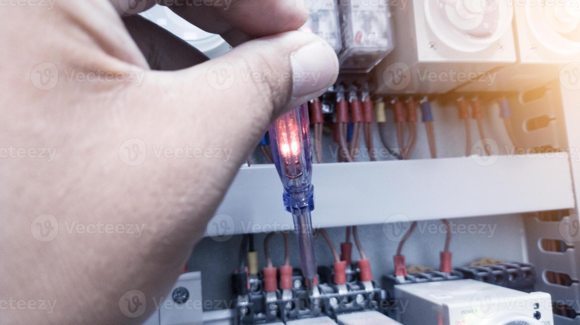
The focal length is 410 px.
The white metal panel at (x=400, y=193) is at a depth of 9.3 inches.
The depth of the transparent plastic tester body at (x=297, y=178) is 6.3 inches.
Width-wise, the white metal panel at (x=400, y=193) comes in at 1.4 inches.
